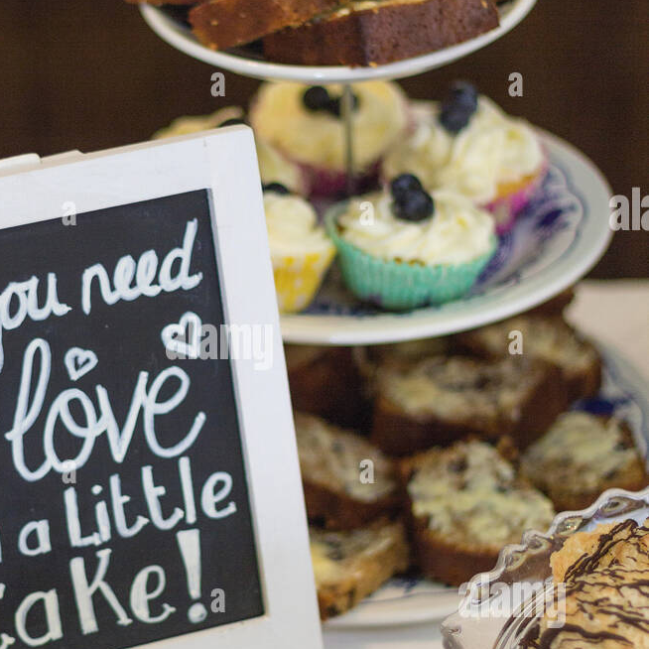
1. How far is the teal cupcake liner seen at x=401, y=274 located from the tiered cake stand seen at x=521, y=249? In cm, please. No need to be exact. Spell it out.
Eight centimetres
